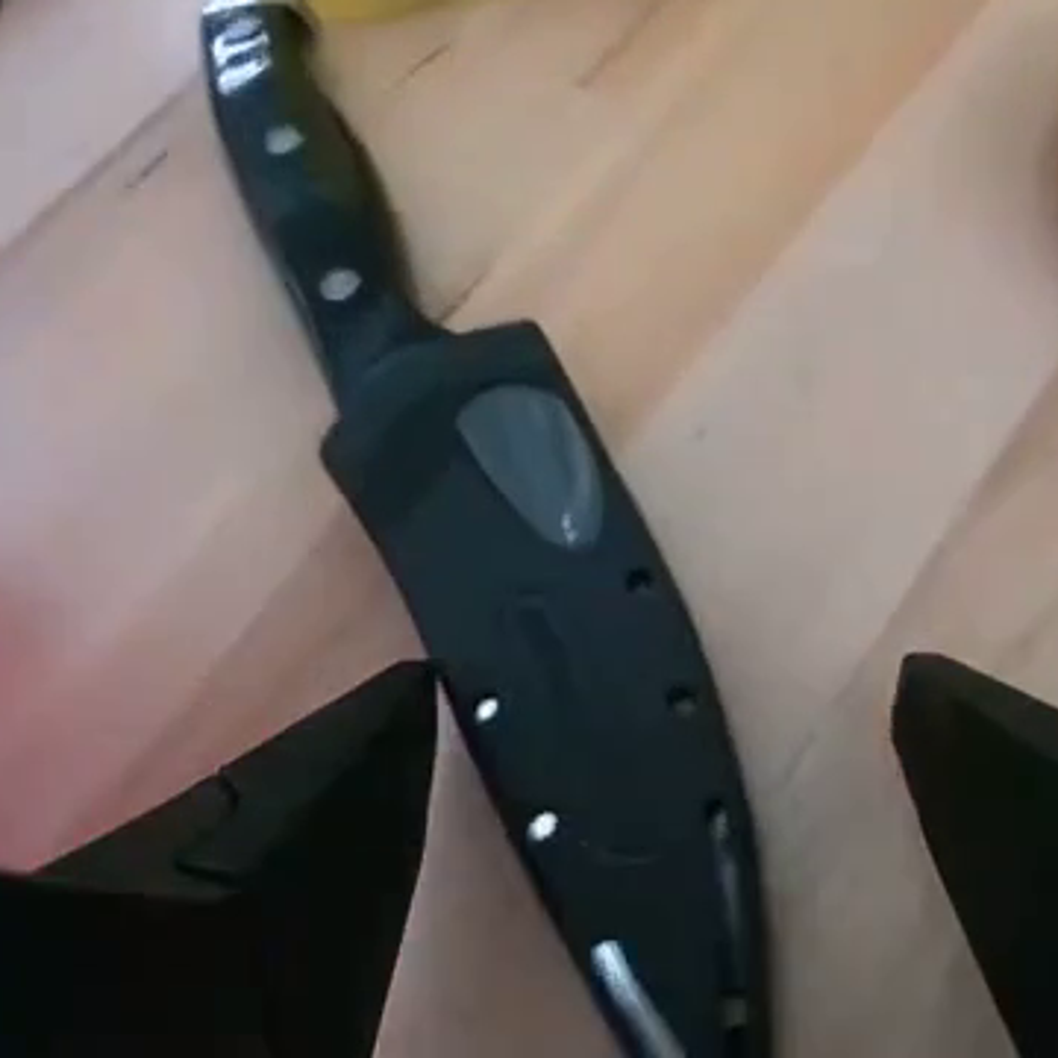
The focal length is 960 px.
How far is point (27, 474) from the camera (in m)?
0.15
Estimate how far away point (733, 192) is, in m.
0.15
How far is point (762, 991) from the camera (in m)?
0.09
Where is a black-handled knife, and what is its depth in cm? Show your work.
Position in the image: (530, 636)
Endpoints: (393, 578), (612, 470)
Span in the image = √((612 − 393)² + (578 − 470)²) = 244 px
Actual span ≈ 3.0 cm
Depth = focal length × actual span ÷ span in the image = 960 × 3.0 ÷ 244 = 11.8 cm
